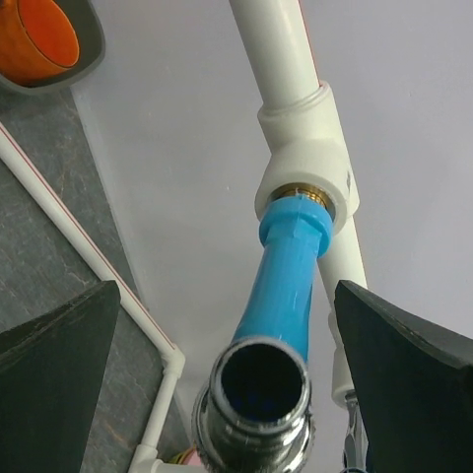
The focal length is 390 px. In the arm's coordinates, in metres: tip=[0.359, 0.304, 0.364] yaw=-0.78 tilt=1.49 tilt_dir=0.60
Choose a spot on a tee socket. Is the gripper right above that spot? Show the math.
Tee socket: pixel (305, 168)
Going straight down, the gripper lands: left of the image
Offset right in the image ≈ -0.004 m
Offset up in the image ≈ 0.045 m
Image right, in the arm's axes = (cos(yaw), sin(yaw)) = (cos(-0.78), sin(-0.78)) = (0.711, -0.703)
Image up, in the arm's axes = (-sin(yaw), cos(yaw)) = (0.703, 0.711)
Move = offset right * image right + offset up * image up = -0.004 * (0.711, -0.703) + 0.045 * (0.703, 0.711) = (0.029, 0.035) m
New position = tip + move = (0.359, 0.304) + (0.029, 0.035) = (0.388, 0.339) m
Length of the move = sqrt(0.029^2 + 0.035^2) = 0.045 m
Lined up (within 0.02 m)? 0.045 >= 0.02, so no
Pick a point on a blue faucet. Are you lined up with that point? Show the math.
Blue faucet: pixel (287, 276)
Going straight down, the gripper lands: left of the image
Offset right in the image ≈ -0.018 m, ignoring height (the point only appears right of the landing spot because of the viewpoint)
Offset up in the image ≈ -0.006 m
Image right, in the arm's axes = (cos(yaw), sin(yaw)) = (cos(-0.78), sin(-0.78)) = (0.711, -0.703)
Image up, in the arm's axes = (-sin(yaw), cos(yaw)) = (0.703, 0.711)
Move = offset right * image right + offset up * image up = -0.018 * (0.711, -0.703) + (-0.006) * (0.703, 0.711) = (-0.017, 0.008) m
New position = tip + move = (0.359, 0.304) + (-0.017, 0.008) = (0.342, 0.312) m
Length of the move = sqrt((-0.017)^2 + 0.008^2) = 0.019 m
Lined up (within 0.02 m)? 0.019 < 0.02, so yes
